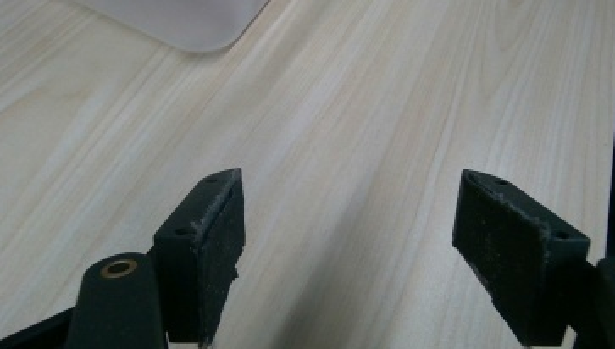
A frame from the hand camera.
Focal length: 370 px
Point [536, 248] has a depth from the camera of 6 cm.
The depth of point [393, 290] is 14 cm.
A straight line from point [393, 290] to point [536, 248] would be 8 cm long.
In camera coordinates, point [304, 312] has a depth of 14 cm.
